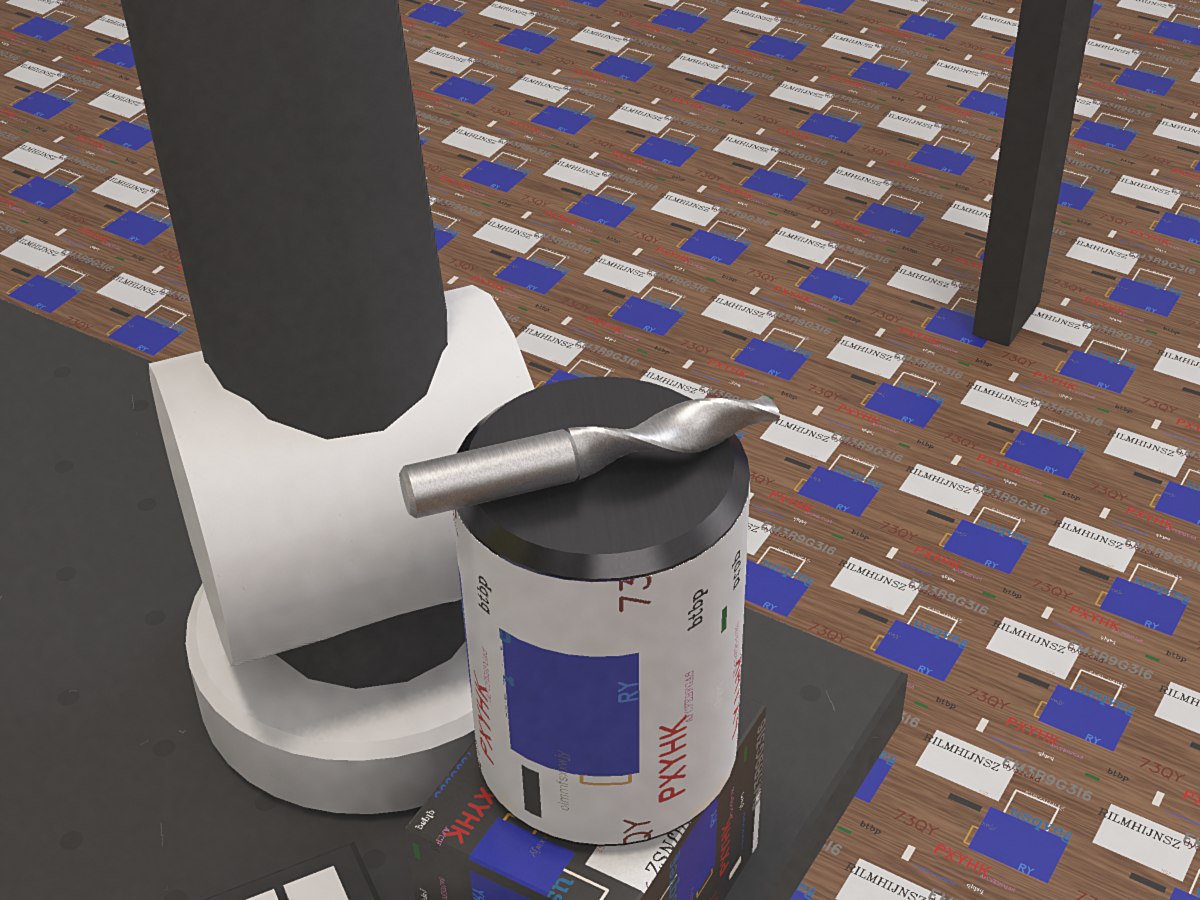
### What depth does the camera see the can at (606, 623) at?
About 42.2 centimeters from the camera.

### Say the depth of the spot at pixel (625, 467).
43.6 centimeters from the camera.

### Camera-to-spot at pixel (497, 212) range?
Depth: 215.4 centimeters.

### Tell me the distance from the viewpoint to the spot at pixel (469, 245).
Somewhere near 210.2 centimeters.

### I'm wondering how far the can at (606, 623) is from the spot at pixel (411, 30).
That's roughly 219.2 centimeters.

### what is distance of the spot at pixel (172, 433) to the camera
That's 51.7 centimeters.

